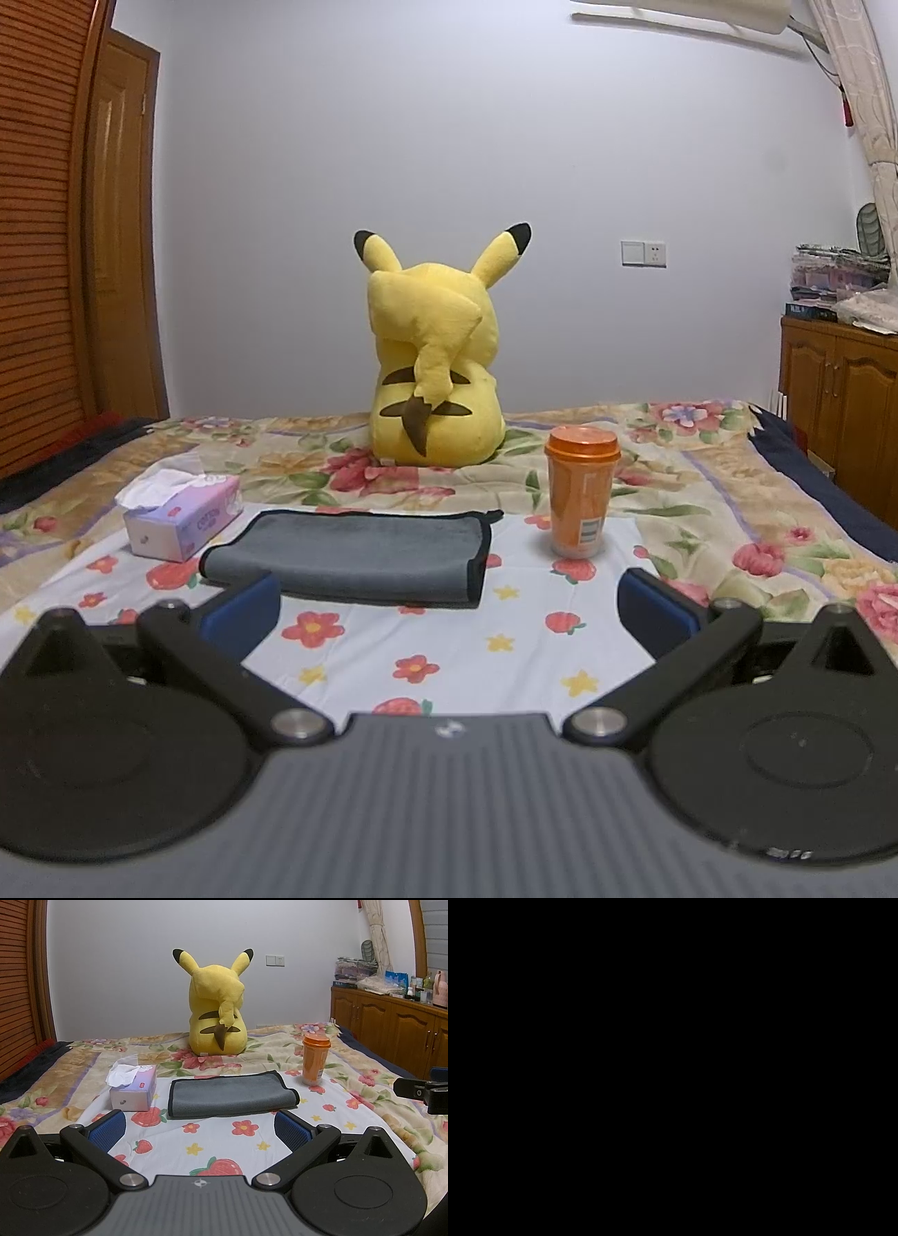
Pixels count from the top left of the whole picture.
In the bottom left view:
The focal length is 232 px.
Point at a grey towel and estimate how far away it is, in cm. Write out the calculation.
Position in the image: (230, 1094)
Opposite edges: (167, 1101), (295, 1089)
Span in pixels = √((295 − 167)² + (1101 − 1089)²) = 129 px
Physical span ≈ 30.5 cm
Distance = focal length × physical span / span in pixels = 232 × 30.5 / 129 = 54.9 cm
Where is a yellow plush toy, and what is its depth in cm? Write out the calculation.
Position in the image: (217, 1008)
Opposite edges: (213, 965), (213, 1055)
Span in pixels = 1055 − 965 = 90 px
Physical span ≈ 35.9 cm
Distance = focal length × physical span / span in pixels = 232 × 35.9 / 90 = 92.5 cm
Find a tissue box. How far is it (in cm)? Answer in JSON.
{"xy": [134, 1088], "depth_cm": 50.2}
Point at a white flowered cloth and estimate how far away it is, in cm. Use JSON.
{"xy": [215, 1141], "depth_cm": 41.3}
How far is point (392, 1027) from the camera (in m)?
1.17
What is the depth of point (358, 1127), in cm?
40.2
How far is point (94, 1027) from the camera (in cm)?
185.2
